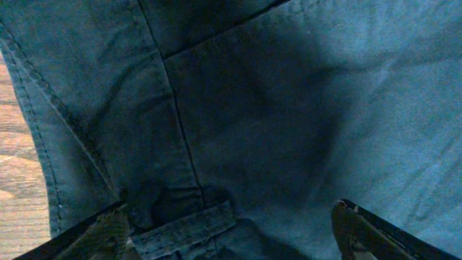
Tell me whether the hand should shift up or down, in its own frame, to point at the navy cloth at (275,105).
It's up.
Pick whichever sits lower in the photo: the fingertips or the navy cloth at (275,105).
The fingertips are lower in the photo.
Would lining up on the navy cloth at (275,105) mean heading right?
Yes
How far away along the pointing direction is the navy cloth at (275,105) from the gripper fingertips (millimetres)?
About 50 millimetres along the axis.
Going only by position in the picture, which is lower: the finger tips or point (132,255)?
Point (132,255) is lower in the picture.
